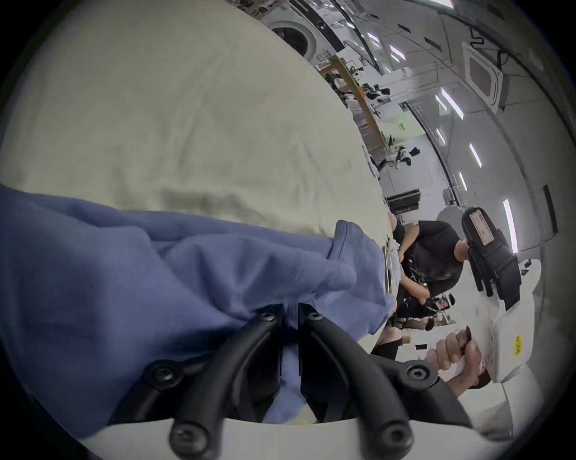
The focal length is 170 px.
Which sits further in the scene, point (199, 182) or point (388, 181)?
point (388, 181)

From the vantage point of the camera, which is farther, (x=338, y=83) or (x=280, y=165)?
(x=338, y=83)

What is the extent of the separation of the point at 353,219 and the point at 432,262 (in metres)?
1.031

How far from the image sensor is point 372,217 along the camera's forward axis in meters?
0.443

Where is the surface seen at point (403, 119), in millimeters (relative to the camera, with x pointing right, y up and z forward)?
(3514, 3387, 3675)

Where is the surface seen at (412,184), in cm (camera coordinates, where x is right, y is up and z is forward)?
(338.7, 126.3, 376.5)

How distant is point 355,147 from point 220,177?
2.086 ft

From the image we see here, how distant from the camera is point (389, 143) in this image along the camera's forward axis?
10.439ft

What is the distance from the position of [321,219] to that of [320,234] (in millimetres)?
23

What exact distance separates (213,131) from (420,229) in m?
1.292

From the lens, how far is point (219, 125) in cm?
10.5

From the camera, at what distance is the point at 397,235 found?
0.933 metres

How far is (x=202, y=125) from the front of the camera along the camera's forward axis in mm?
93

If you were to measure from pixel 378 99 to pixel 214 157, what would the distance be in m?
4.740

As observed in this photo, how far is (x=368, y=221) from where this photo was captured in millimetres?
395

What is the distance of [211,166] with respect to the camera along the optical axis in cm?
9.7

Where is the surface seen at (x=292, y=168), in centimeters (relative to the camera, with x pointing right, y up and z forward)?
(0.4, 6.4, 16.8)

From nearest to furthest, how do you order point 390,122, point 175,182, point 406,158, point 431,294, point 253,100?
point 175,182
point 253,100
point 431,294
point 406,158
point 390,122

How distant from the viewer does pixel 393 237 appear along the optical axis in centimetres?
92.1

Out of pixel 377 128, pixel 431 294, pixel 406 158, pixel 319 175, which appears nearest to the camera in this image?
pixel 319 175

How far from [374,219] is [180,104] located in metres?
0.517

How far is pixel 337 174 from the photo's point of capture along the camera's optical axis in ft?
0.925

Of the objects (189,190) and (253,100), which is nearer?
(189,190)
